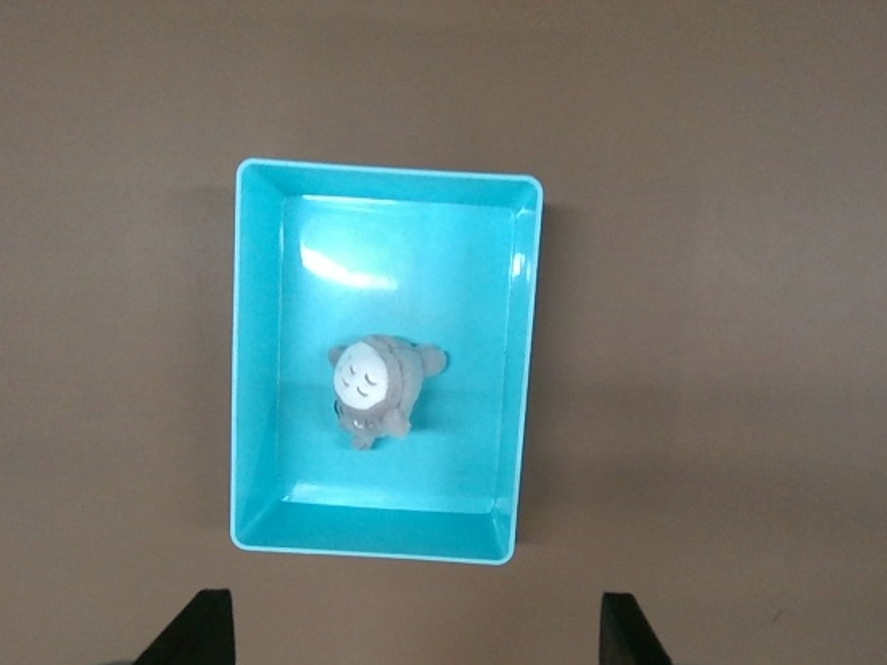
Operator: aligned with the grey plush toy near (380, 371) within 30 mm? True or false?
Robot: False.
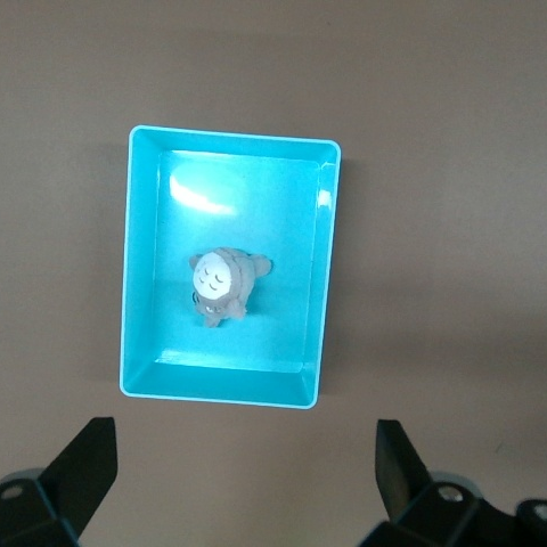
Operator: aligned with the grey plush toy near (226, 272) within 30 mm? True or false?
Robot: False.
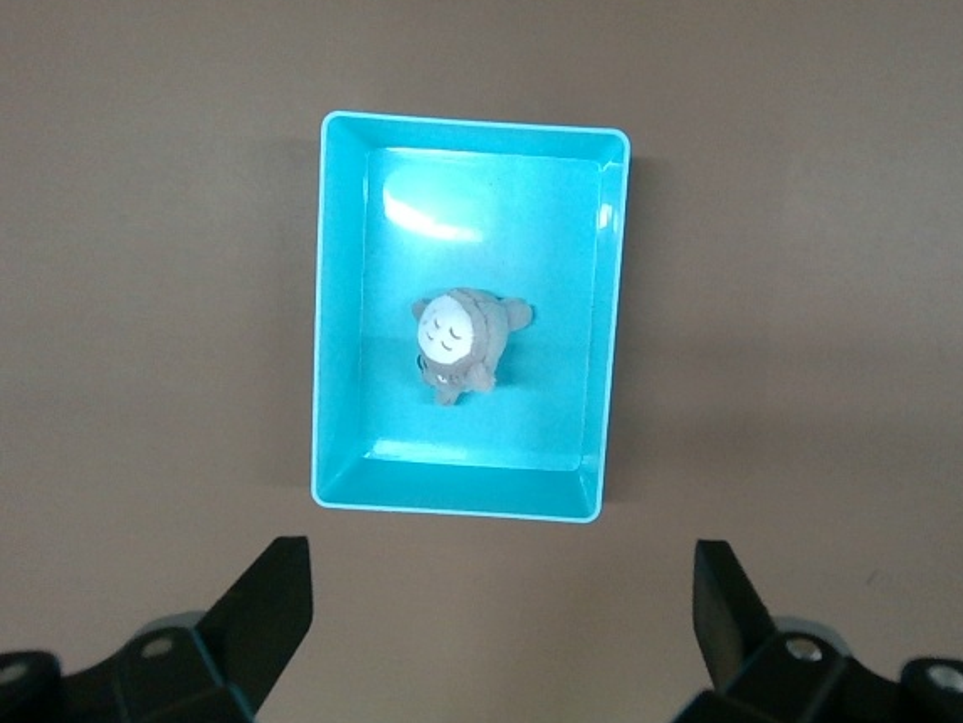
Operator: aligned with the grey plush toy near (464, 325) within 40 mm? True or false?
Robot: False.
